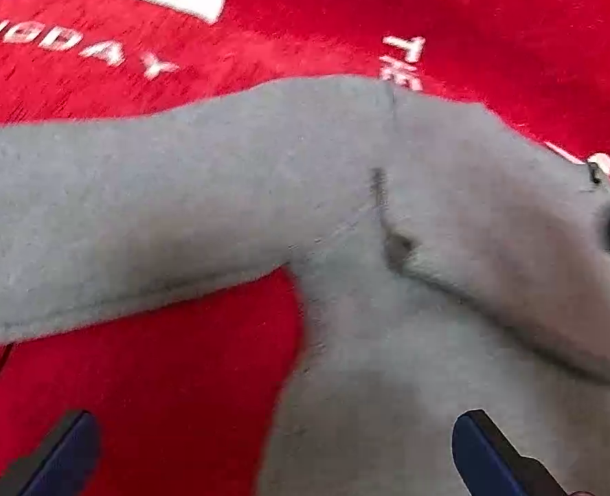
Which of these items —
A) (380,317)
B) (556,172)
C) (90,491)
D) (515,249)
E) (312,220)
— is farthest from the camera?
(556,172)

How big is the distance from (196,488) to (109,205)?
0.419 ft

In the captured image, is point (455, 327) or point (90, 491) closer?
point (90, 491)

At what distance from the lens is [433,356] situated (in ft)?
0.537

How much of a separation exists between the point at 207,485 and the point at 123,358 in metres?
0.059

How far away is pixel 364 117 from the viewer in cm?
25.4

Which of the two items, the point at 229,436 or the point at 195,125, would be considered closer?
the point at 229,436

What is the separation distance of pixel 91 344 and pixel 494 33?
38.4 centimetres

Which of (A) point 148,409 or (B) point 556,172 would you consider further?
(B) point 556,172

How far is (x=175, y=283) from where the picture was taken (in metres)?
0.161

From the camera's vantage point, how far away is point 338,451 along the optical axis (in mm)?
134

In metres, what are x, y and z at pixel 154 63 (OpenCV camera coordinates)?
(-0.109, -0.141, 0.282)

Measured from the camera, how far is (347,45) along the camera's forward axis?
0.367 metres

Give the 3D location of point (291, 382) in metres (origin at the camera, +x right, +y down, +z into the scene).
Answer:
(-0.004, 0.047, 0.141)

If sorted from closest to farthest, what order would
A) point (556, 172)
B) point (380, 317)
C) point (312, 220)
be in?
point (380, 317) → point (312, 220) → point (556, 172)

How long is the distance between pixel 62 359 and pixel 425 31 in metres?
0.381

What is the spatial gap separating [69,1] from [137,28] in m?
0.084

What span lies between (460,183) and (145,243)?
181 mm

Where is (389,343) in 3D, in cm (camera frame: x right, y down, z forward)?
(3.3, 3.7, 16.0)

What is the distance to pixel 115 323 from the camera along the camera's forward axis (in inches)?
6.17

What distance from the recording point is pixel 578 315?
0.688 ft

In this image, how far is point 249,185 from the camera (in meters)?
0.196

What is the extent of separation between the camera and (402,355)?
160 mm
